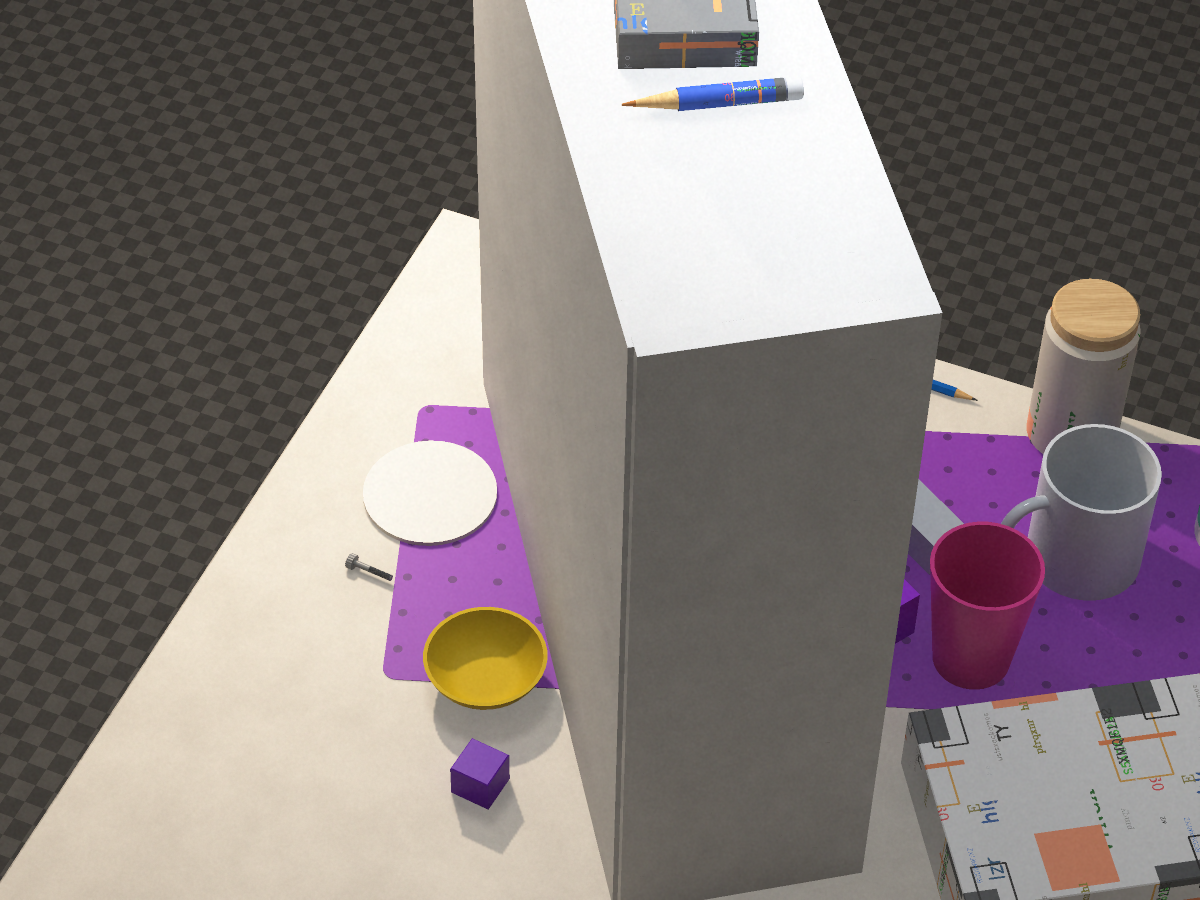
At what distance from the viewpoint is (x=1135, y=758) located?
2014 millimetres

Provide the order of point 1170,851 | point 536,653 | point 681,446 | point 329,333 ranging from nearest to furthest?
1. point 681,446
2. point 1170,851
3. point 536,653
4. point 329,333

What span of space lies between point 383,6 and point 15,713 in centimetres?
112.1

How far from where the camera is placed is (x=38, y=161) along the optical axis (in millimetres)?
3405

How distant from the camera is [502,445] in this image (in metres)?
2.254

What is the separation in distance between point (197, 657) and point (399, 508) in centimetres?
20.0

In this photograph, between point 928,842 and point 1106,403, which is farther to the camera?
point 1106,403

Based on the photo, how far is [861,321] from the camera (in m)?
1.600

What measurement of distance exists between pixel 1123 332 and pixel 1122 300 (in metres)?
0.033

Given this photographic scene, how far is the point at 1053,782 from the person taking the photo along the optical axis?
2.000m

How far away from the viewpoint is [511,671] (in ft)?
6.985

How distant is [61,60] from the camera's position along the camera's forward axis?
352.2 cm

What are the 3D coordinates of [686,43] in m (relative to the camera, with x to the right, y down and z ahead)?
(0.051, -0.240, 1.722)

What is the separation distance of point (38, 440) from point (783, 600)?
152.7 centimetres

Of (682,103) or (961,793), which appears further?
(961,793)

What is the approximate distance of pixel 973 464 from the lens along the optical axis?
2272mm

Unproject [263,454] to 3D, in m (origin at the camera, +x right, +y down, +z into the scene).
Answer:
(-0.358, 0.005, 3.109)
